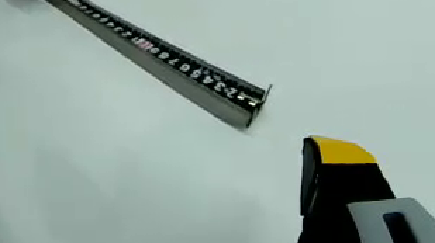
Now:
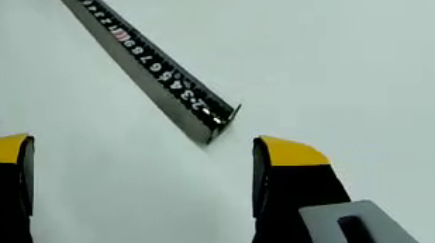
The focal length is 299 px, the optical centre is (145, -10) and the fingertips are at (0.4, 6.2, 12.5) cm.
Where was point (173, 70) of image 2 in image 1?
[202, 68]
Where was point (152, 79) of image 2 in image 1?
[185, 78]
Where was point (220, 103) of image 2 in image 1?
[251, 88]
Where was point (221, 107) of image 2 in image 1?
[253, 91]
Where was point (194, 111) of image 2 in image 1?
[230, 99]
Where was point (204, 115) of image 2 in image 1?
[240, 101]
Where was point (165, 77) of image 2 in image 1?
[195, 75]
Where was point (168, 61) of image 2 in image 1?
[195, 60]
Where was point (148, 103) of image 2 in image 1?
[181, 99]
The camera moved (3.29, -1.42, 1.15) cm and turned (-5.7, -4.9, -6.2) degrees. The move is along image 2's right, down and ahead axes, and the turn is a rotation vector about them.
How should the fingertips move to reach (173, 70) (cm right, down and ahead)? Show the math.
Match in image 1: (202, 68)
Lens distortion: small
Corrected for the turn = (202, 68) rotated by (5.7, 4.9, 6.2) degrees = (220, 45)
Shift in x = 220 − 173 = 47 px
Pixels from centre = 220 − 145 = 75 px
Depth = (focal length × move right − pixels from centre × move ahead) / shift = (299 × 3.29 − 75 × 1.15) / 47 = (983.71 − 86.25) / 47 = 897.46 / 47 = 19.1 cm
Right of the camera ≈ 1.9 cm
Down from the camera ≈ 5.3 cm
From the fingertips = (right, down, depth) − fingertips = (1.9, 5.3, 19.1) − (0.4, 6.2, 12.5) = (1.5, -0.9, 6.6) cm
Would the fingertips close on that exact spot? no
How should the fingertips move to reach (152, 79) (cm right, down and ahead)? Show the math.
Match in image 1: (185, 78)
Lens distortion: small
Corrected for the turn = (185, 78) rotated by (5.7, 4.9, 6.2) degrees = (202, 53)
Shift in x = 202 − 152 = 50 px
Pixels from centre = 202 − 145 = 57 px
Depth = (focal length × move right − pixels from centre × move ahead) / shift = (299 × 3.29 − 57 × 1.15) / 50 = (983.71 − 65.55) / 50 = 918.16 / 50 = 18.4 cm
Right of the camera ≈ 0.5 cm
Down from the camera ≈ 5.7 cm
From the fingertips = (right, down, depth) − fingertips = (0.5, 5.7, 18.4) − (0.4, 6.2, 12.5) = (0.1, -0.5, 5.9) cm
Would the fingertips close on that exact spot? no
